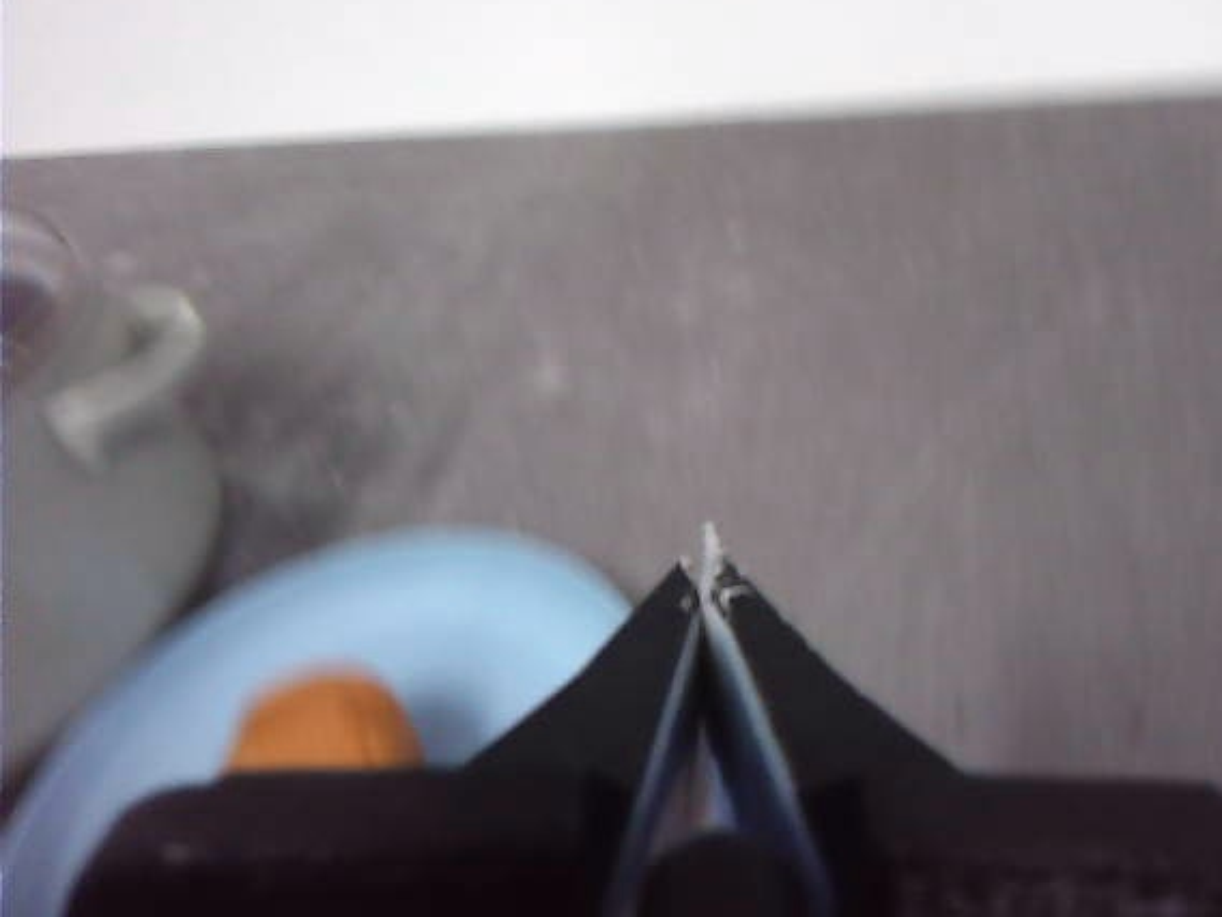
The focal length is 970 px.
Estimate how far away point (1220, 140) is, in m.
0.60
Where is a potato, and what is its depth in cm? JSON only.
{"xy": [325, 726], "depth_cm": 26.8}
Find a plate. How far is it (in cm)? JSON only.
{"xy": [433, 605], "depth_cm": 36.5}
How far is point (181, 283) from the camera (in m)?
0.62
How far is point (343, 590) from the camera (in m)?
0.37
